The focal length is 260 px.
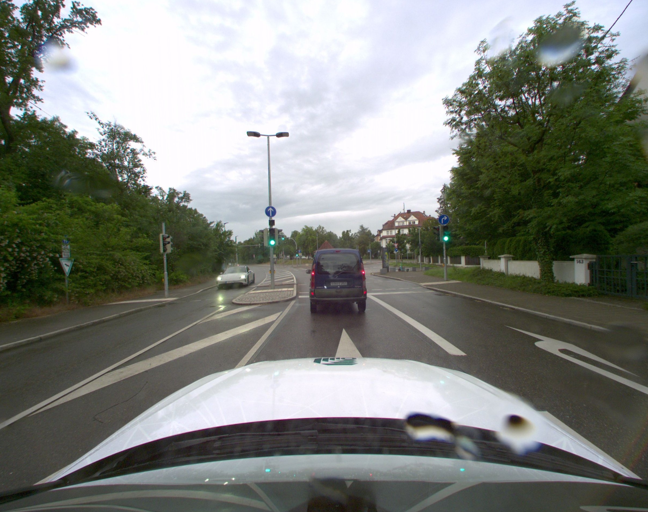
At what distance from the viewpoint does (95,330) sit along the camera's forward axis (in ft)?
23.0

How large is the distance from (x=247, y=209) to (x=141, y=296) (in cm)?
826

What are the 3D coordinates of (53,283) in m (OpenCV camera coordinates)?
(-10.97, 1.10, 10.99)

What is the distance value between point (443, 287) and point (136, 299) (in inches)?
600

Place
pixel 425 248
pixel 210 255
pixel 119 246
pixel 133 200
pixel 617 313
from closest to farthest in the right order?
pixel 617 313, pixel 119 246, pixel 133 200, pixel 210 255, pixel 425 248

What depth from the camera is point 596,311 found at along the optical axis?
5956mm

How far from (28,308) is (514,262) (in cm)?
1922

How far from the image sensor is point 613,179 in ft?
21.9

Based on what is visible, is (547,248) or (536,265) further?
(536,265)

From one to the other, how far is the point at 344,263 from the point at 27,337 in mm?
7765

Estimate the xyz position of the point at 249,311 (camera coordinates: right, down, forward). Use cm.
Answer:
(-226, 168, 805)

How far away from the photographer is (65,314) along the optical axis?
31.5 ft

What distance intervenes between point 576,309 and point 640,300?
1.62 metres

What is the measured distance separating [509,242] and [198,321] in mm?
13771

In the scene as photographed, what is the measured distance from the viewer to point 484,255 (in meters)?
14.6

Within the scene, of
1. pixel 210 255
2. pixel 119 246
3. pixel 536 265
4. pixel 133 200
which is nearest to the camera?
pixel 536 265

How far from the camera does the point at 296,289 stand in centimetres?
1323

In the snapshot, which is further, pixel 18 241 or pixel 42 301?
pixel 42 301

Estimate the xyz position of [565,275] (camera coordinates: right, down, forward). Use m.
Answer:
(8.55, 0.69, 8.99)

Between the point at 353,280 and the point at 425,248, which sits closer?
the point at 353,280

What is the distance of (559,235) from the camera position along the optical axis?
951 cm

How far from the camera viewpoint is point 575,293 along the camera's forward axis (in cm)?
789

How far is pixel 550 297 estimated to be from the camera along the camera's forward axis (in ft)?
26.0
